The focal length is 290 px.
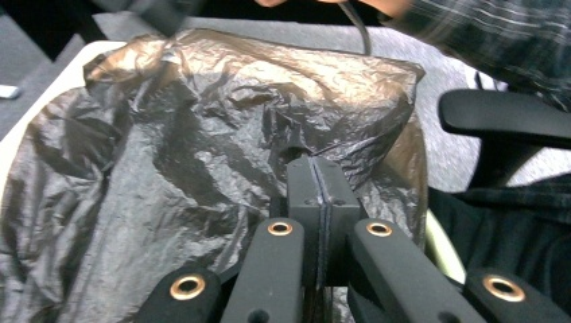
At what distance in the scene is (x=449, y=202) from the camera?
1.493 ft

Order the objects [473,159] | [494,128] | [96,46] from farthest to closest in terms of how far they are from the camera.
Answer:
[473,159]
[96,46]
[494,128]

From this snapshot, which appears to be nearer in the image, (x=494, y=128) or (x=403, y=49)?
(x=494, y=128)

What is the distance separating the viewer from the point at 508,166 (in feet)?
1.606

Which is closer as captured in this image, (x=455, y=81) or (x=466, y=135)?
(x=466, y=135)

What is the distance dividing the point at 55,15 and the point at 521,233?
1.798 m

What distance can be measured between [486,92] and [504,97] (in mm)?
25

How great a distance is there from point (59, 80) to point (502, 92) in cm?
72.8

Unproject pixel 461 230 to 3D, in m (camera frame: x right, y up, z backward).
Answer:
(0.254, -0.101, -0.416)

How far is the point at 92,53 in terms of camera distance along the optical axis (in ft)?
1.777

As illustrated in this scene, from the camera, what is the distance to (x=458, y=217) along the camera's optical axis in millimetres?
431

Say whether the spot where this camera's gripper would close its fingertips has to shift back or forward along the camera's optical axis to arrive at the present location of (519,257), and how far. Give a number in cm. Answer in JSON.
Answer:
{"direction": "forward", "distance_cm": 24.7}

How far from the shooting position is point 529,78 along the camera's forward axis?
0.938 feet

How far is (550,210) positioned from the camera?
1.178ft

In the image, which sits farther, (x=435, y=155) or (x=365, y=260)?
(x=435, y=155)

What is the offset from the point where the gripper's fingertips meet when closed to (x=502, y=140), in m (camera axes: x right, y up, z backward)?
(0.309, 0.036, -0.309)

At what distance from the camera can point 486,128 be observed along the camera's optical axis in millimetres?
414

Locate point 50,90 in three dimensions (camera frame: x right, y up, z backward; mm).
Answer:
(-392, 118, -485)

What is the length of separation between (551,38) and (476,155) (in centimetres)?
105.2

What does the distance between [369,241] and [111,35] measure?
1.907m

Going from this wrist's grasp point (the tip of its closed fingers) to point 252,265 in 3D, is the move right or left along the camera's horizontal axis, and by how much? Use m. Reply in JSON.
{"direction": "left", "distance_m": 0.017}

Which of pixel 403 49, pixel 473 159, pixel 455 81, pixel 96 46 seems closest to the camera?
pixel 96 46

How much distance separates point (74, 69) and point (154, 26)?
0.481m

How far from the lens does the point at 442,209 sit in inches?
17.53

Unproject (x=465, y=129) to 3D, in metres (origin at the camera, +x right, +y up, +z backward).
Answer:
(0.264, 0.045, -0.422)

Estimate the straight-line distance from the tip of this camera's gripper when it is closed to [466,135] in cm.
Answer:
40.9

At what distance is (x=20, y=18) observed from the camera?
46.83 inches
